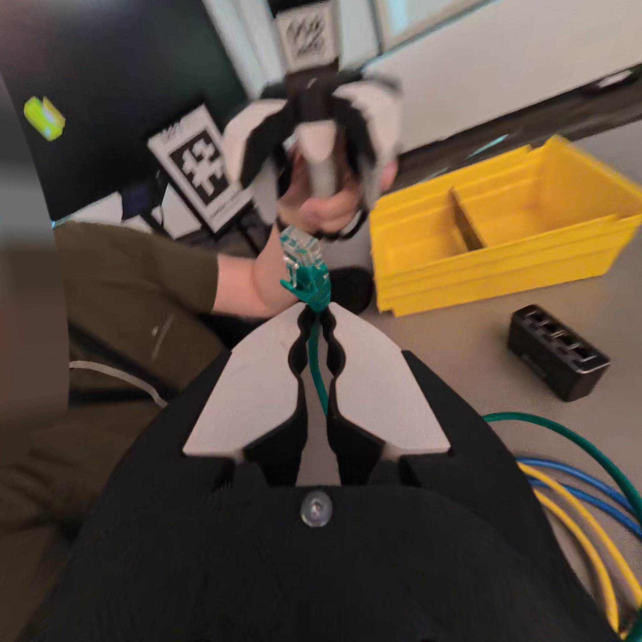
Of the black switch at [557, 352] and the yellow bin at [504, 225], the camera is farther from the yellow bin.
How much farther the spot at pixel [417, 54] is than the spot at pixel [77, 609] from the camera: 1.976 m.
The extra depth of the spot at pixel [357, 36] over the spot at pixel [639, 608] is 1.846 m.
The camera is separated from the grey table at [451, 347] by 0.363 m.
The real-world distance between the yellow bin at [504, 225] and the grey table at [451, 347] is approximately 0.263 m.
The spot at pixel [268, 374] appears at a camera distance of 0.086 m.
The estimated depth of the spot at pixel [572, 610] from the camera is 0.042 m.
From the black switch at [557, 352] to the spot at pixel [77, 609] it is 0.338 m.
